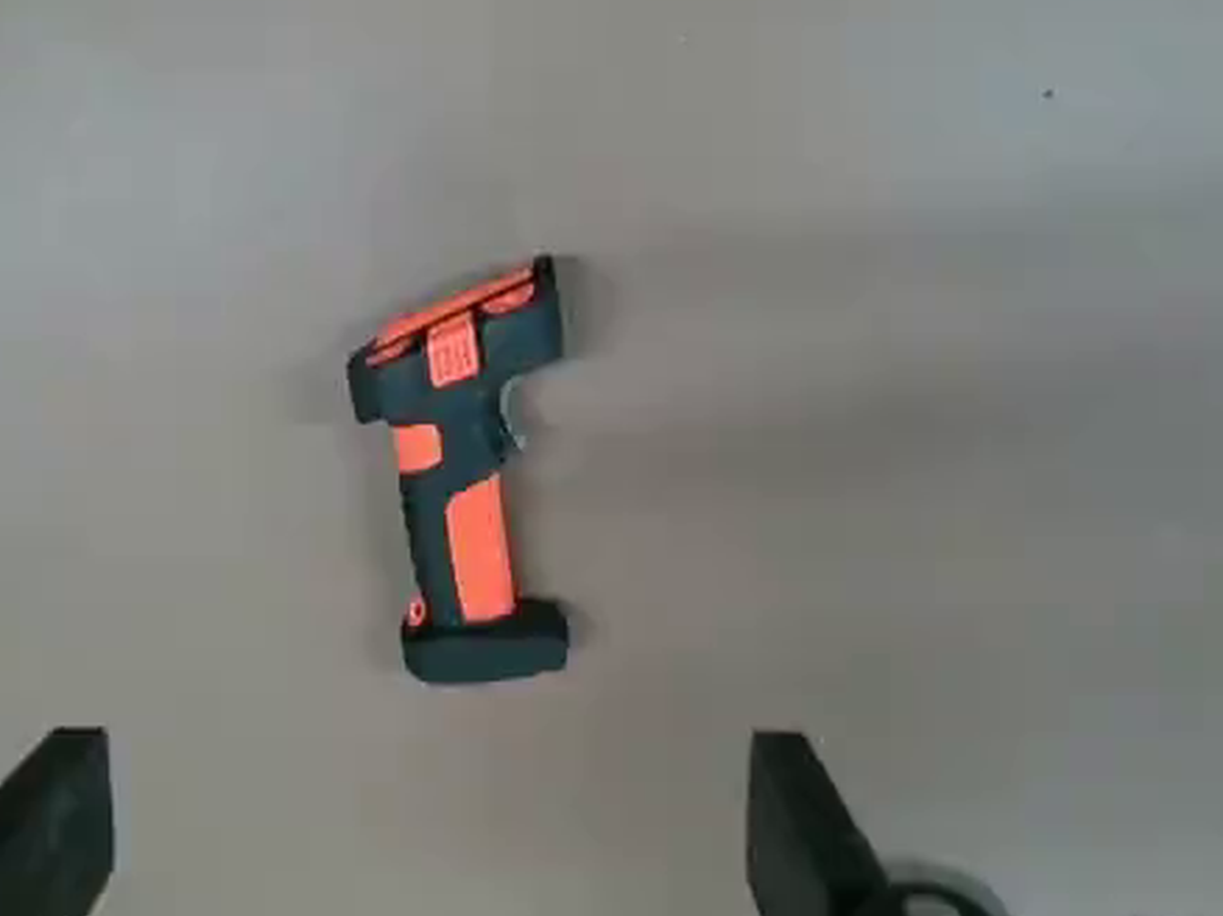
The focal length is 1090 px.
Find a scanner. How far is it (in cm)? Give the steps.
Location: (459, 470)
Endpoints: (452, 298), (479, 680)
Span in pixels = √((479 − 452)² + (680 − 298)²) = 383 px
Real span ≈ 18.6 cm
Depth = focal length × real span ÷ span in pixels = 1090 × 18.6 ÷ 383 = 52.9 cm
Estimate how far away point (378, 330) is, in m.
0.52
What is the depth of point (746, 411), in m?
0.52
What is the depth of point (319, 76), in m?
0.50
